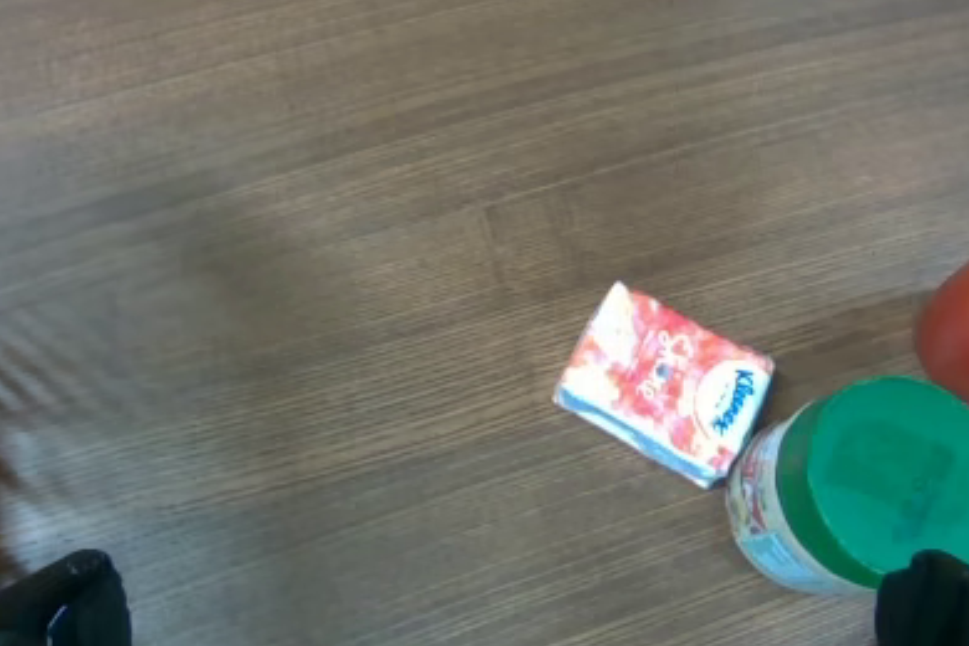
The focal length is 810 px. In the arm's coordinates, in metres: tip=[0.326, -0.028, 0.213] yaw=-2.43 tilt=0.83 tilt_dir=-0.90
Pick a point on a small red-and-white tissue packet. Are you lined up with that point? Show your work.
Small red-and-white tissue packet: pixel (659, 381)
Where the gripper would land if lowered vertically: (485, 614)
Error right in the picture ≈ 0.066 m
Error up in the picture ≈ 0.086 m
Picture right, in the arm's axes = (cos(yaw), sin(yaw)) = (cos(-2.43), sin(-2.43)) = (-0.757, -0.653)
Picture up, in the arm's axes = (-sin(yaw), cos(yaw)) = (0.653, -0.757)
Move = error right × picture right + error up × picture up = 0.066 × (-0.757, -0.653) + 0.086 × (0.653, -0.757) = (0.006, -0.108) m
New position = tip + move = (0.326, -0.028) + (0.006, -0.108) = (0.332, -0.136) m
Distance to move = √(0.006² + (-0.108)²) = 0.108 m
Lined up (within 0.02 m)? 0.108 ≥ 0.02, so no
